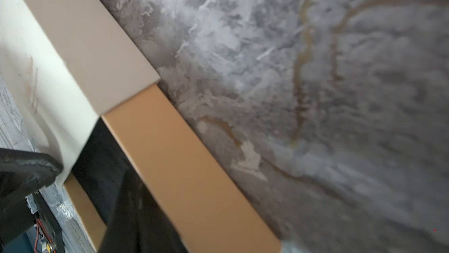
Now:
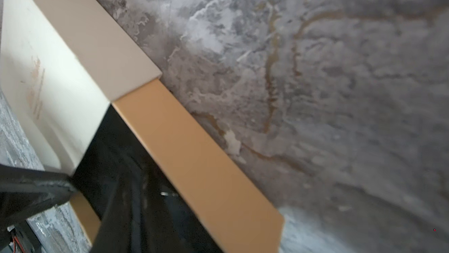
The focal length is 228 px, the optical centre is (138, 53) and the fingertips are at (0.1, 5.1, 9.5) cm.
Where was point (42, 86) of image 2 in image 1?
[37, 83]
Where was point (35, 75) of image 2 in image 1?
[29, 72]
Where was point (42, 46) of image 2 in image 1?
[33, 43]
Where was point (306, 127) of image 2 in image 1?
[347, 147]
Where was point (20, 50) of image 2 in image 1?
[15, 45]
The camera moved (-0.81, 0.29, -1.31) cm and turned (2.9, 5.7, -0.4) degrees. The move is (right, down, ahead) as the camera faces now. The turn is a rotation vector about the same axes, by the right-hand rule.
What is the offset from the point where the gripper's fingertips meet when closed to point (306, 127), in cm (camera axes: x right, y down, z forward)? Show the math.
Same point in image 1: (347, 147)
Lens distortion: small
Without the rotation = (347, 147) rotated by (-2.9, -5.7, 0.4) degrees = (312, 154)
Disparity in y = 154 - 127 = 27 px
Pixels from centre = 154 - 53 = 101 px
Depth = (focal length * move down - pixels from centre * move ahead) / disparity = (228 * 0.29 - 101 * (-1.31)) / 27 = (66.12 - (-132.31)) / 27 = 198.43 / 27 = 7.3 cm
Right of the camera ≈ 5.4 cm
Down from the camera ≈ 2.2 cm
From the fingertips = (right, down, depth) - fingertips = (5.4, 2.2, 7.3) - (0.1, 5.1, 9.5) = (5.3, -2.9, -2.2) cm
Between the fingers? no
